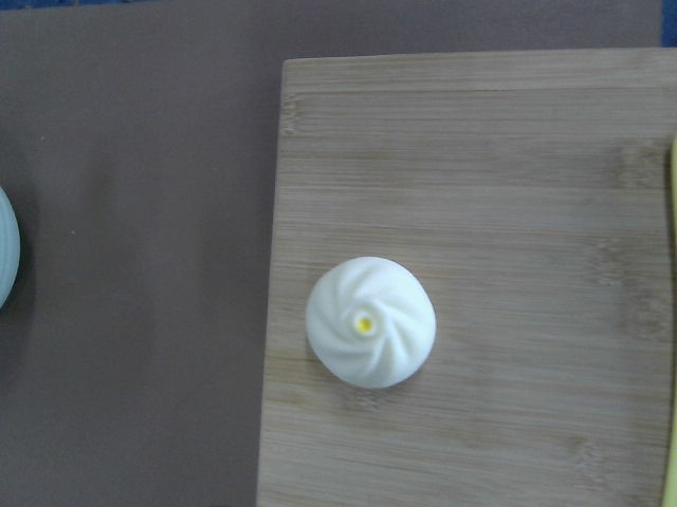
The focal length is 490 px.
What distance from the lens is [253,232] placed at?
0.897 feet

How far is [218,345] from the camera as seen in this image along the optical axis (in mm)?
274

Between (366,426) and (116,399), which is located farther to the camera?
(116,399)

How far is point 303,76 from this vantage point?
255 mm

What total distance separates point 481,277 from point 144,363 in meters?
0.195

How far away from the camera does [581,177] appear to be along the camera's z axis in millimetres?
225

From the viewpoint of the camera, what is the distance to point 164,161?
28.7 cm

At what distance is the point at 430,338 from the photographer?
0.219 m

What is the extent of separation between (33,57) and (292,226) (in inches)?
8.26

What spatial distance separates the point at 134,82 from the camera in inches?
11.52

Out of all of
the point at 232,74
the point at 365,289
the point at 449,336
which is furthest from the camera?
the point at 232,74

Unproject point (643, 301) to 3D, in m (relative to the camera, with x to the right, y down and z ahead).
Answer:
(0.135, 0.022, 0.217)

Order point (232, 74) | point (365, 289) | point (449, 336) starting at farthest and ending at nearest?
point (232, 74) → point (449, 336) → point (365, 289)

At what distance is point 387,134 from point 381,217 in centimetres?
4.2

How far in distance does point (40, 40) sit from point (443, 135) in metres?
0.261

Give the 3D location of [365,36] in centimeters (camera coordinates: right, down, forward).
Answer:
(1.4, -11.7, 26.5)

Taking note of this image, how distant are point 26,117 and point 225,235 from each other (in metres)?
0.155

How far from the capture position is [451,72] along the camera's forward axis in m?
0.240

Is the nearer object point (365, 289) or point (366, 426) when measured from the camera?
point (365, 289)

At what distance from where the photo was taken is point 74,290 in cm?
29.4

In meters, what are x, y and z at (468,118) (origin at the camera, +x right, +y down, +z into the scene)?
(0.062, -0.065, 0.237)

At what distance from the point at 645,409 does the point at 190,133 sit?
10.63 inches

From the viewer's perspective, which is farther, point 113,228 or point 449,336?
point 113,228
